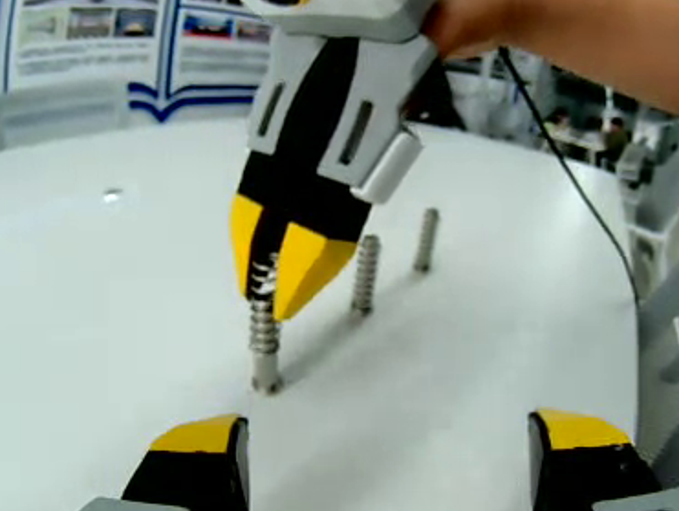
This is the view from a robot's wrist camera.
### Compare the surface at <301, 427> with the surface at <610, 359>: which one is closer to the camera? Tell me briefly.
The surface at <301, 427> is in front.

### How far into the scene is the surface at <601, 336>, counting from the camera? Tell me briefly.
Close to 26.8 cm.

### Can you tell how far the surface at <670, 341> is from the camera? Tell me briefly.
It's 26.0 cm away.

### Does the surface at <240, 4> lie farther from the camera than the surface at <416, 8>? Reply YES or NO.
YES.

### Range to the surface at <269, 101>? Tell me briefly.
It's about 16.6 cm away.

